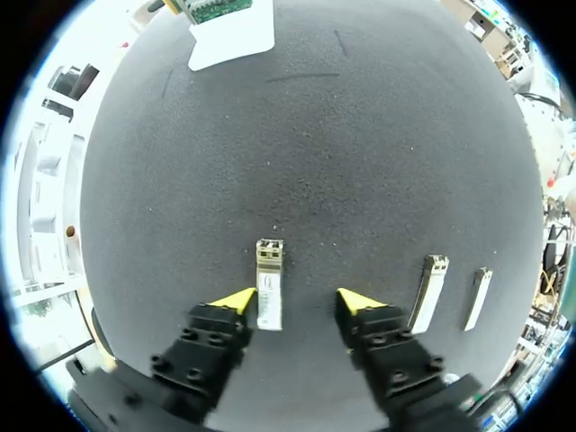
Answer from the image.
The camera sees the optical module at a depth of 10 centimeters.
